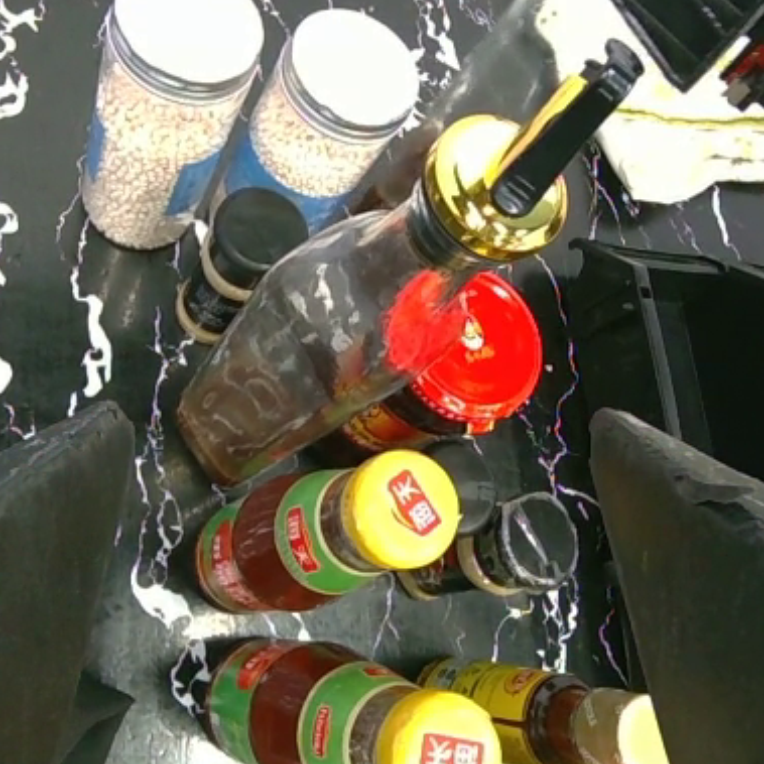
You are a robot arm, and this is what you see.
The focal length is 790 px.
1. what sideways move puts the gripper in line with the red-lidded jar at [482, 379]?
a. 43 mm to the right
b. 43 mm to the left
a
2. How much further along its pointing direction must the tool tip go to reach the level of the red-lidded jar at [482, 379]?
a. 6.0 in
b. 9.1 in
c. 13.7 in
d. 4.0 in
d
